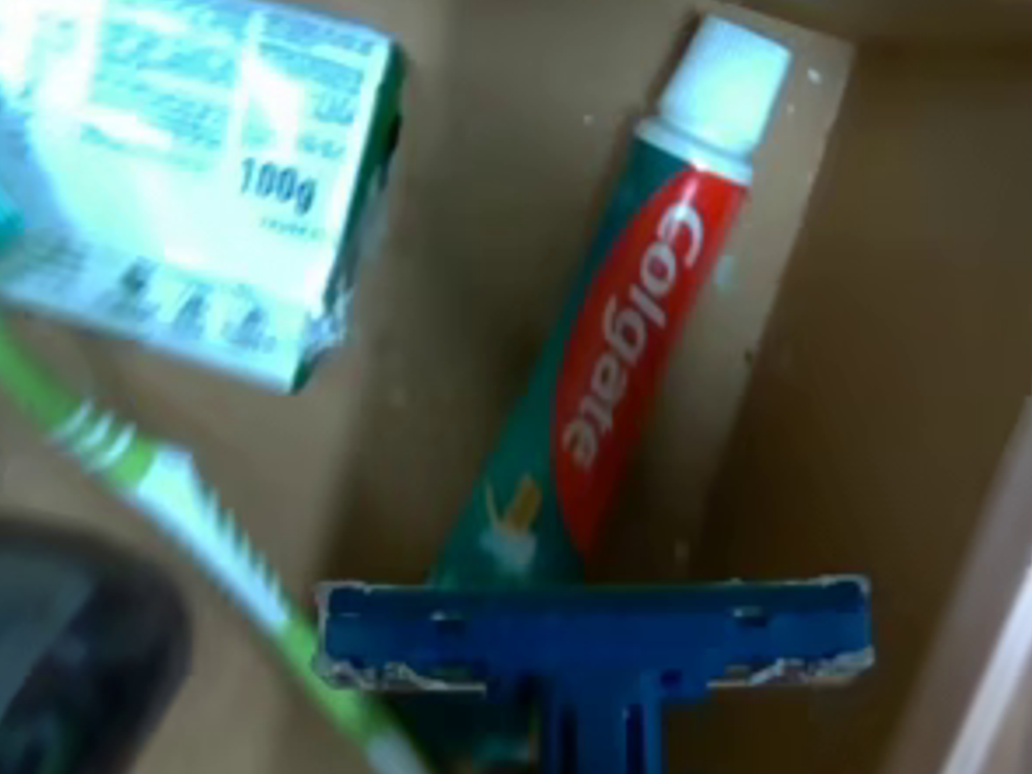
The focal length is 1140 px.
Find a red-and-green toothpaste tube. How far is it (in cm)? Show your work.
Location: (540, 502)
Edge pixels: (571, 296), (672, 342)
Span in pixels = √((672 - 571)² + (342 - 296)²) = 111 px
Physical span ≈ 1.9 cm
Distance from the camera = focal length · physical span / span in pixels = 1140 · 1.9 / 111 = 19.5 cm
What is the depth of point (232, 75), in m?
0.153
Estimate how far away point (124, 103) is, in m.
0.153
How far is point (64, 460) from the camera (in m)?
0.206
